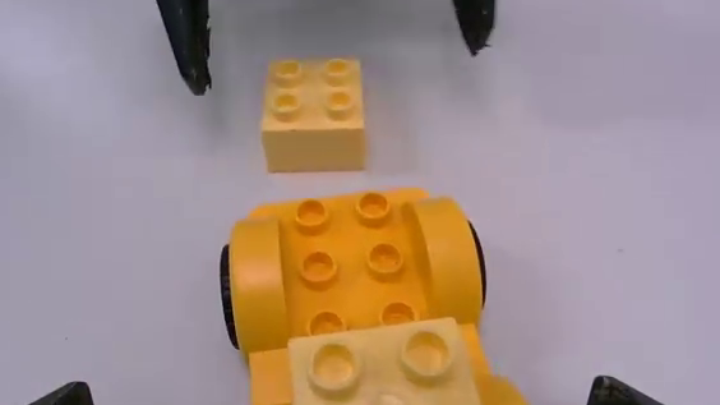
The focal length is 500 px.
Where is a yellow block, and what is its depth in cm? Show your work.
Position in the image: (360, 259)
Edge pixels: (230, 282), (476, 250)
Span in the image = √((476 − 230)² + (282 − 250)²) = 248 px
Physical span ≈ 5.5 cm
Distance = focal length × physical span ÷ span in the image = 500 × 5.5 ÷ 248 = 11.1 cm
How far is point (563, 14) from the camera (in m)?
0.22
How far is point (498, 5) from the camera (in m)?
0.23
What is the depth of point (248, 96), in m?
0.19
